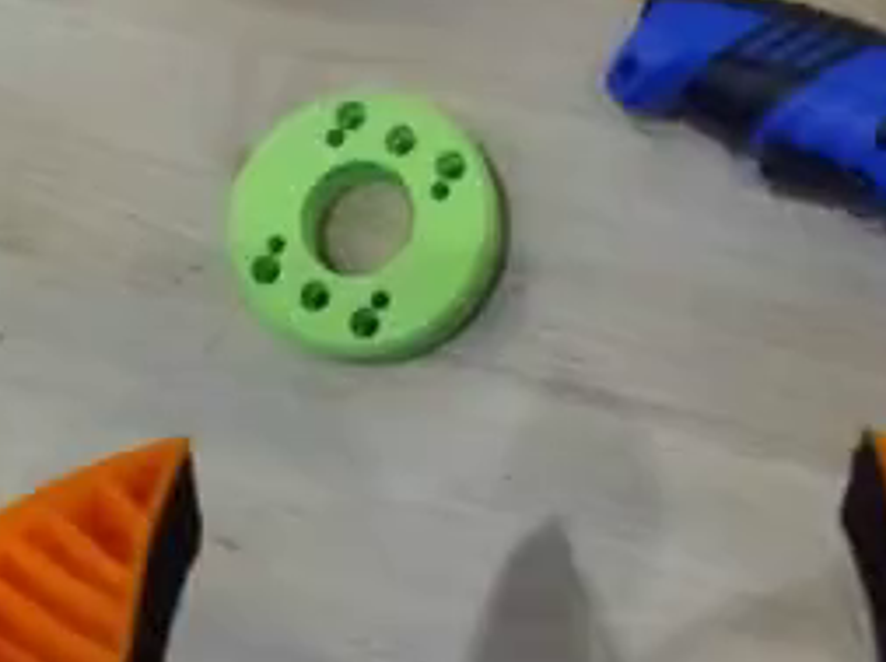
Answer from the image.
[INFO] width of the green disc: 9.1 cm.
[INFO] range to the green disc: 41.6 cm.
